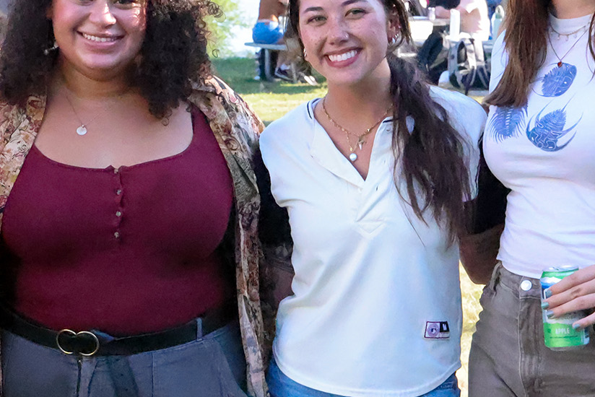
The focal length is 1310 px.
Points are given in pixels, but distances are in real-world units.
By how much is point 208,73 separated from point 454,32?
49.1 feet

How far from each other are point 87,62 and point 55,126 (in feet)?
0.59

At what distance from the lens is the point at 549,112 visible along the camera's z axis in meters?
2.92

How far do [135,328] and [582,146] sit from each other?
3.51 ft

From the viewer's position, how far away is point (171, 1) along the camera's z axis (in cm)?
326

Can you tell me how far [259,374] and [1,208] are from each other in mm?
728

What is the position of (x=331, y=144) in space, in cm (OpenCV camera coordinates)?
(8, -13, 316)

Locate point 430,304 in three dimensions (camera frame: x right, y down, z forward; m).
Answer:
(0.31, 0.25, 3.08)

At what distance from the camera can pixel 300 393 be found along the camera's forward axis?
3091 mm

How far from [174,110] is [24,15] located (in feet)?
1.46

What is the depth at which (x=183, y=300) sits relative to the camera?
10.2ft

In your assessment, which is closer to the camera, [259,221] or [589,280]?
[589,280]

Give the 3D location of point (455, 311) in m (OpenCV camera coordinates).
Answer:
(0.37, 0.27, 3.15)

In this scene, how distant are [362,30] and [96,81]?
66cm

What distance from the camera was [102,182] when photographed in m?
3.04

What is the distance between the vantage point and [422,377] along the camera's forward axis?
3039 mm

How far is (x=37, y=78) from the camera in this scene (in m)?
3.20

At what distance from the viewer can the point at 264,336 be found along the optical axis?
321 centimetres

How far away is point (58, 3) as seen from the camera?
3.17 metres
